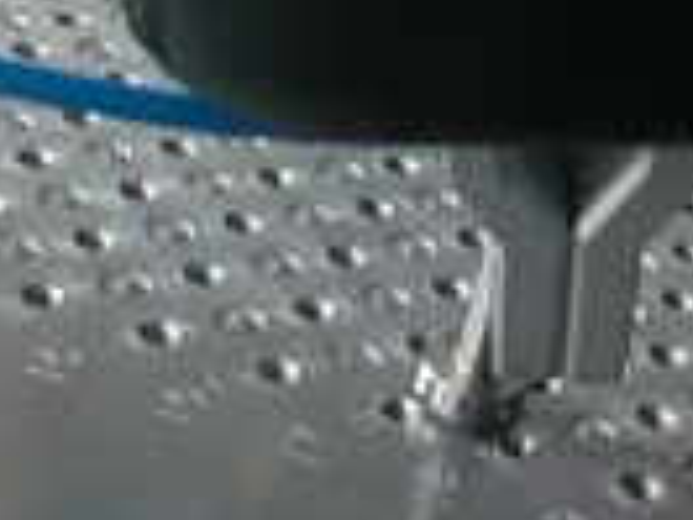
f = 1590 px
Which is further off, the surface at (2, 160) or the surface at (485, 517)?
The surface at (2, 160) is the farther one.
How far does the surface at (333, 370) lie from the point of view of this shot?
25.7 cm or so.
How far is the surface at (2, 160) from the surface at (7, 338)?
Around 5.5 cm, point to point.
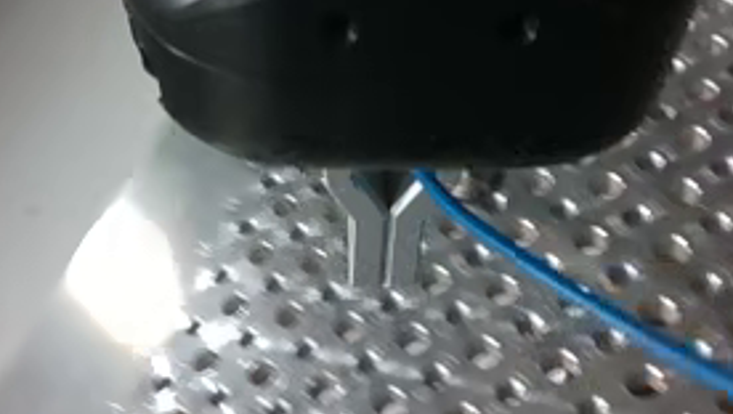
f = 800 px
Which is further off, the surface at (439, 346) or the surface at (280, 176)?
The surface at (280, 176) is the farther one.
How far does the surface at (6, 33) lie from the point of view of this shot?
184.2 cm or so.
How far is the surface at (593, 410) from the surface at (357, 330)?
Around 6.9 cm, point to point.
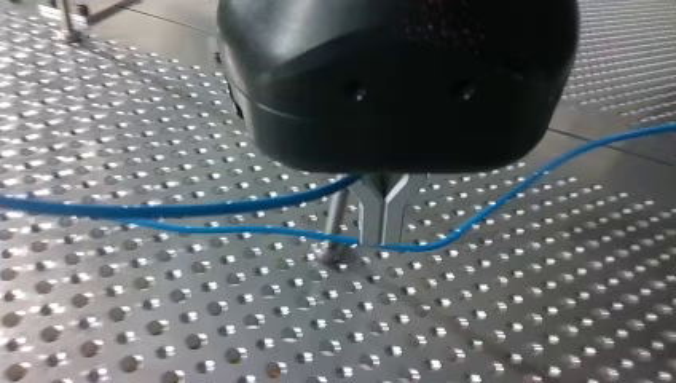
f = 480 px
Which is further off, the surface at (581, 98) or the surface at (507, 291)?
The surface at (581, 98) is the farther one.
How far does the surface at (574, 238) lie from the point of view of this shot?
32.6 cm or so.
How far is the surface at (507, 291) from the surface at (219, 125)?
Around 22.7 cm, point to point.
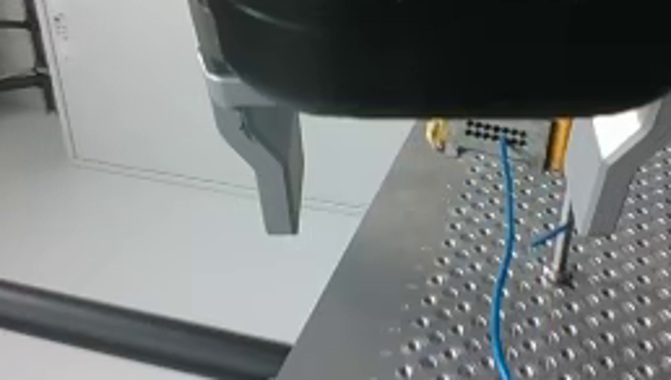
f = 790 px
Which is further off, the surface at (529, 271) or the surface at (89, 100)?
The surface at (89, 100) is the farther one.
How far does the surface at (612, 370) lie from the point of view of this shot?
41.4 cm or so.
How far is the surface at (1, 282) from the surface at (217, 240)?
Around 117.6 cm, point to point.
